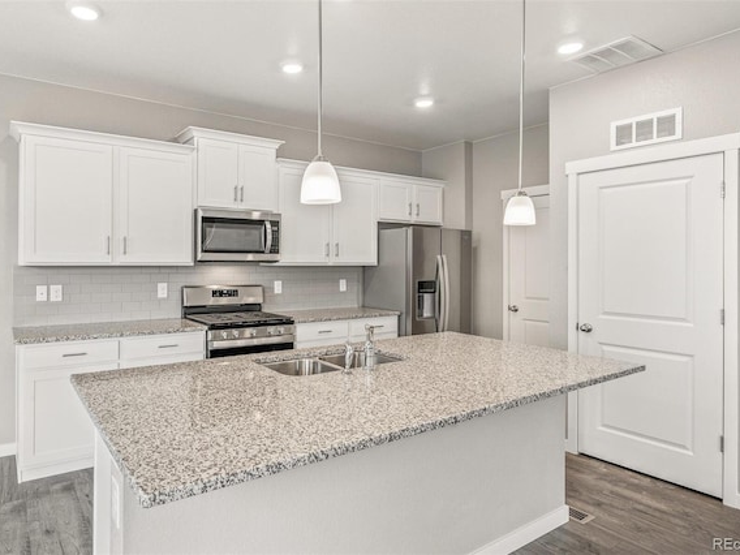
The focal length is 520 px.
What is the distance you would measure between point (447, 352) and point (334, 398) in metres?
1.06

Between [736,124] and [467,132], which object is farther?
[467,132]

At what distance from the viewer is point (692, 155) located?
3.03m

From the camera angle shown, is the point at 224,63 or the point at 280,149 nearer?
the point at 224,63

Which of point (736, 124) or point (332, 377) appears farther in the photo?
point (736, 124)

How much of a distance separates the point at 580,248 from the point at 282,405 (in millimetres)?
2694

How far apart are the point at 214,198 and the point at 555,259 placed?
266 cm

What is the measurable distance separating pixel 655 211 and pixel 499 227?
6.55 feet

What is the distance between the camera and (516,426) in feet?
8.02

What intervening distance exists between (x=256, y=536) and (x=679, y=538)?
7.05 ft

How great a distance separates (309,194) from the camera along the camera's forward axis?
2260mm

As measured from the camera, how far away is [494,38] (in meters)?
3.02

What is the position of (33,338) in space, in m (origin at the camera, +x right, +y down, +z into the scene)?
(-2.08, 0.37, 3.25)

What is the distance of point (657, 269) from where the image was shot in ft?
10.6

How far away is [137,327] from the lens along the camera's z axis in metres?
3.70

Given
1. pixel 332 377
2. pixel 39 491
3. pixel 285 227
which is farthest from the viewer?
pixel 285 227

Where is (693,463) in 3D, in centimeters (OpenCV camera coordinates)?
(194, 111, 307)

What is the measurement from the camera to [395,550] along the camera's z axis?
2.04 meters

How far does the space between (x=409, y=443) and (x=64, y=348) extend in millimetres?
2478

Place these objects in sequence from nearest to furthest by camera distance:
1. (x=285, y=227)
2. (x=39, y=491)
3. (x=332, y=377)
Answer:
1. (x=332, y=377)
2. (x=39, y=491)
3. (x=285, y=227)

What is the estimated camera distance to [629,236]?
3372 mm

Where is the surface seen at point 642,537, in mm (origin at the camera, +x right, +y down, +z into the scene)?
(1368, 1302, 2570)

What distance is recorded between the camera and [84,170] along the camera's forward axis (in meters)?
3.59
